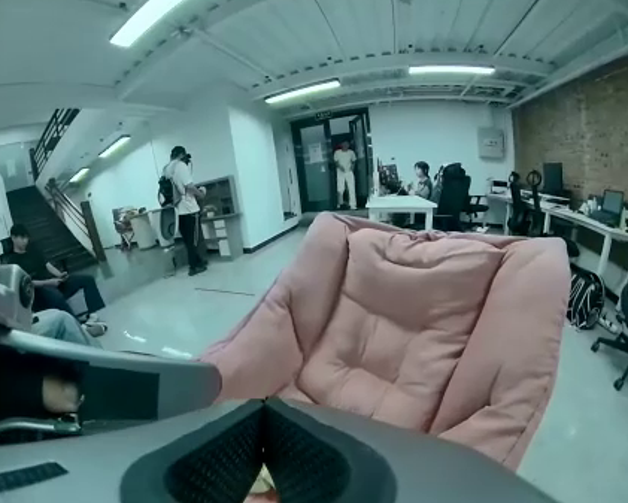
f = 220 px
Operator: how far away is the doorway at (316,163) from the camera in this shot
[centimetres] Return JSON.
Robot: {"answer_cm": 502.5}
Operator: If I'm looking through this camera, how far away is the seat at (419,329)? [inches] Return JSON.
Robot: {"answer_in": 19.1}
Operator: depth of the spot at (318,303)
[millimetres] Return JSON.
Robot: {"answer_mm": 604}
